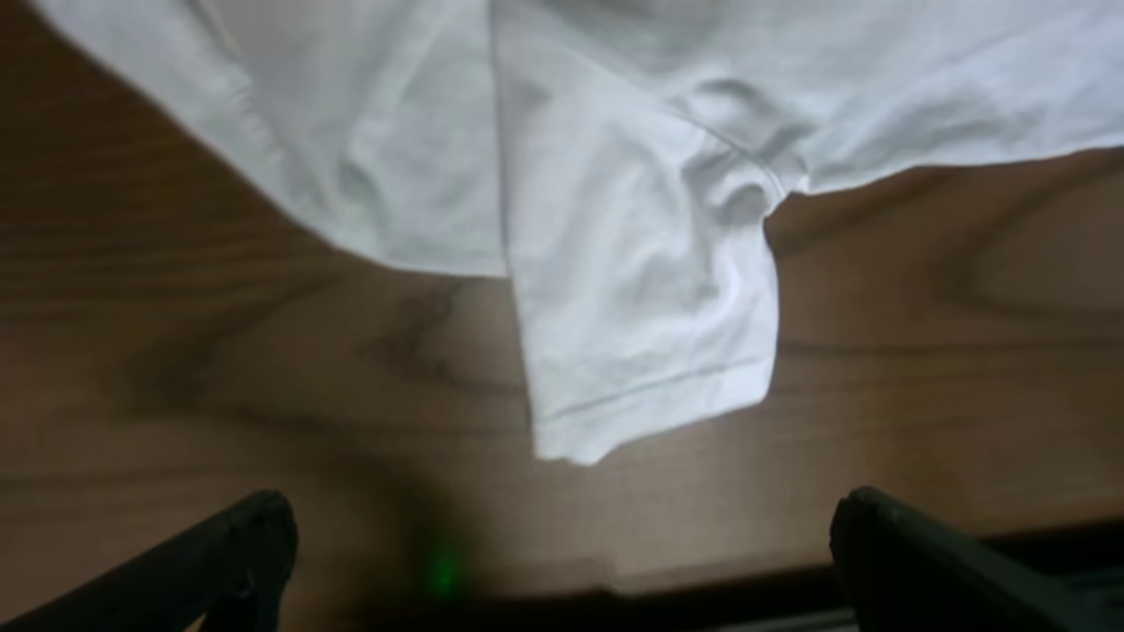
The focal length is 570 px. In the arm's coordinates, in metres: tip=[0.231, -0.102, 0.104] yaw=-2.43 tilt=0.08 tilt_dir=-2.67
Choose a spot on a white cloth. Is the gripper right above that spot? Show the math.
White cloth: pixel (575, 139)
Going straight down, the gripper lands at: (538, 260)
Error right in the image ≈ 0.012 m
Error up in the image ≈ 0.041 m
Image right, in the arm's axes = (cos(yaw), sin(yaw)) = (cos(-2.43), sin(-2.43)) = (-0.757, -0.653)
Image up, in the arm's axes = (-sin(yaw), cos(yaw)) = (0.653, -0.757)
Move = error right × image right + error up × image up = 0.012 × (-0.757, -0.653) + 0.041 × (0.653, -0.757) = (0.018, -0.039) m
Target = tip + move = (0.231, -0.102) + (0.018, -0.039) = (0.249, -0.141) m
Length of the move = √(0.018² + (-0.039)²) = 0.043 m
Lined up (within 0.02 m)? 0.043 ≥ 0.02, so no
